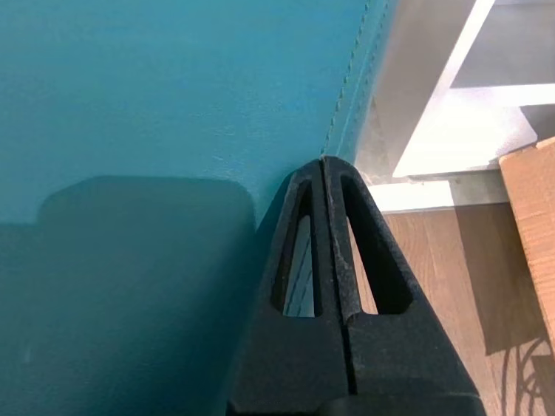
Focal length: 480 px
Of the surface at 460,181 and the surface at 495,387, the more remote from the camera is the surface at 460,181.
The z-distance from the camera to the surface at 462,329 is seventy-two centimetres.
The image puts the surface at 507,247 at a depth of seventy-eight centimetres.
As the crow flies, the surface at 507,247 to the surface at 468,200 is ten centimetres.
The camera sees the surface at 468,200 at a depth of eighty-one centimetres.
